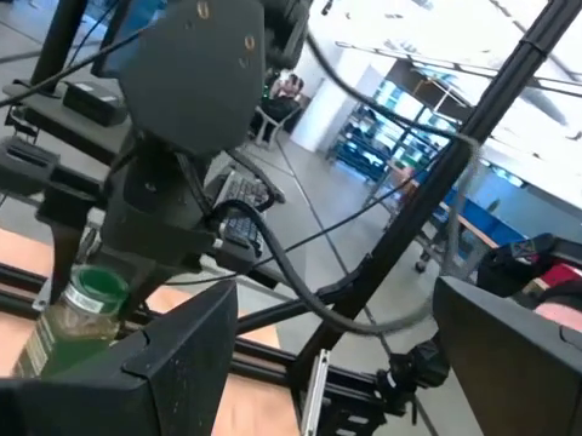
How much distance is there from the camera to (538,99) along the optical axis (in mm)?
4594

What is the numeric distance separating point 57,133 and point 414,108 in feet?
15.696

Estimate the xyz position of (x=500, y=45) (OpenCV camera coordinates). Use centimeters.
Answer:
(215.5, -177.9, 399.3)

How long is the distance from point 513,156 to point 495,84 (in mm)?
4951

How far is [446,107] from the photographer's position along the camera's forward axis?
15.905 ft

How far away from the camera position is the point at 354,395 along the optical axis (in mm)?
765

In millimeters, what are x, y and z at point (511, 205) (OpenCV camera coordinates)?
(2650, -153, 4662)

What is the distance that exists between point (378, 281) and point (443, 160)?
213 mm

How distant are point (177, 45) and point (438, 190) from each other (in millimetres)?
488

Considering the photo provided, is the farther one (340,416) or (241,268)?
(340,416)

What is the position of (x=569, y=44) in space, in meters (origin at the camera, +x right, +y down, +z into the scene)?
(2.669, -1.668, 3.701)

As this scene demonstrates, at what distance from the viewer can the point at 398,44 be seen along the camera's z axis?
15.997 feet

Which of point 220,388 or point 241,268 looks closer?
point 220,388

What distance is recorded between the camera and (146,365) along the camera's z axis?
6.1 cm

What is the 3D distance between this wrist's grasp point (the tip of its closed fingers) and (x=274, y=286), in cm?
83.0

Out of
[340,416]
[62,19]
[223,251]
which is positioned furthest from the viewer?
[62,19]

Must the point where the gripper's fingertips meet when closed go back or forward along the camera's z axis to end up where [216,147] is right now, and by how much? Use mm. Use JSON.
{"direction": "forward", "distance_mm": 86}

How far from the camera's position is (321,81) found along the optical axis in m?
5.177

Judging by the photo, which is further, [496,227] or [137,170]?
[496,227]

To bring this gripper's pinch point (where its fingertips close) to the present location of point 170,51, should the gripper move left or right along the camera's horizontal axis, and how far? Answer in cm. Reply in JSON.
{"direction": "left", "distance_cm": 6.6}

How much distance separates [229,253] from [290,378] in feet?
1.617

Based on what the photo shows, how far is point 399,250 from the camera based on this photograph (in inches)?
24.28

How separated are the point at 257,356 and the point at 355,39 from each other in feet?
16.862

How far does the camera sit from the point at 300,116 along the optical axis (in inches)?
208.86

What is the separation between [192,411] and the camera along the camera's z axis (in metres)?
0.074

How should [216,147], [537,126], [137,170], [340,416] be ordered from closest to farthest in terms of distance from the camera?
[216,147] → [137,170] → [340,416] → [537,126]

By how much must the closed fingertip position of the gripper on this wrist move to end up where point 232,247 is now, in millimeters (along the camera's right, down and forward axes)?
(-55, 2, 183)
